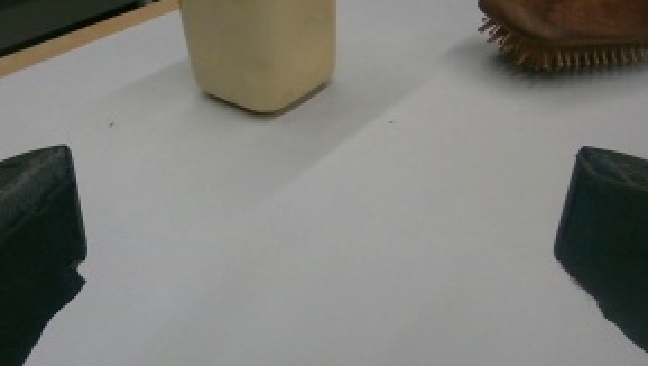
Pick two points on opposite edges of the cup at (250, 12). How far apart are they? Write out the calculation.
Real size ≈ 9.6 cm
Opposite edges: (182, 12), (335, 12)
Size in the image = 335 − 182 = 153 px
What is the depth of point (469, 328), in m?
0.188
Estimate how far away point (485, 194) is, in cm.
25.0
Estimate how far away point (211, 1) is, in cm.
28.7
